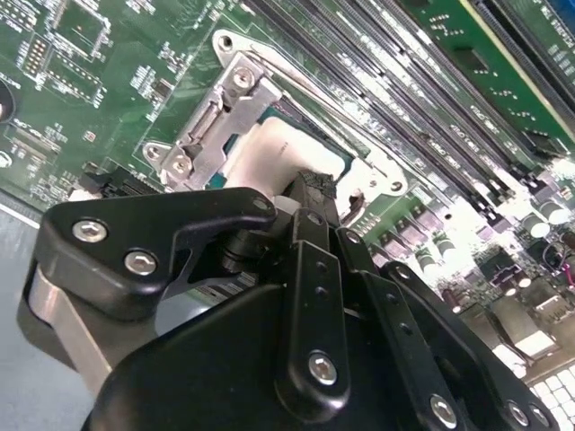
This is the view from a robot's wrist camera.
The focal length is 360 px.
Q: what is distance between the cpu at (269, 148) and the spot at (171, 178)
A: 46 mm
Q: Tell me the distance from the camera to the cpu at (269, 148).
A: 147 mm
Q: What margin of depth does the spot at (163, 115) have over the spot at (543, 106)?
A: 36 mm
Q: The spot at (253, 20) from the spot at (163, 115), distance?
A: 53 mm
